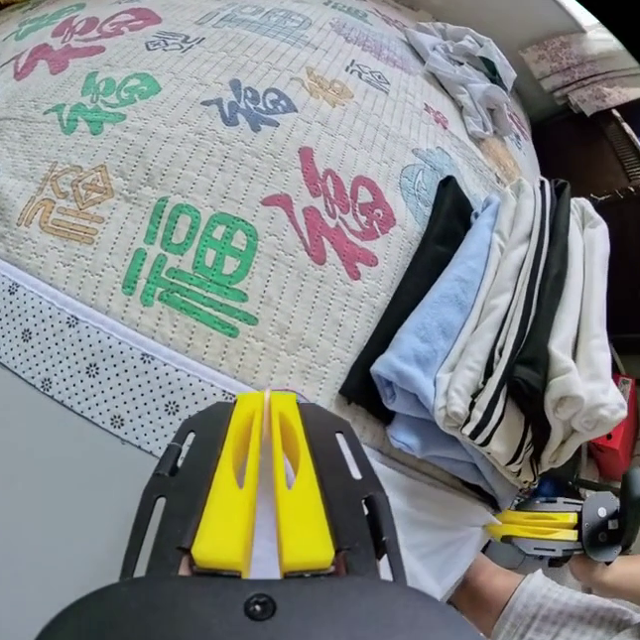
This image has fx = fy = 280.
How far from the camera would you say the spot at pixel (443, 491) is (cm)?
39.7
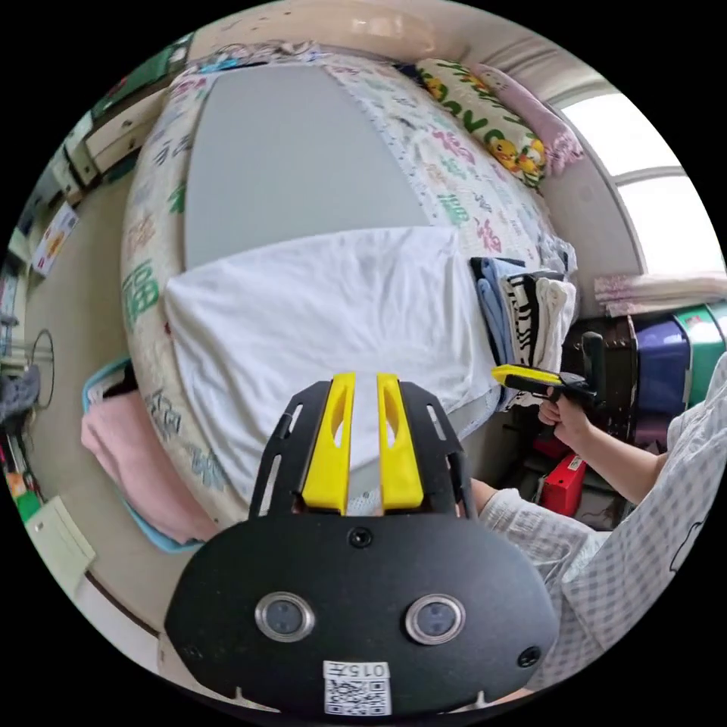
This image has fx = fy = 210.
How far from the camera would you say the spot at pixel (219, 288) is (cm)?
31.6
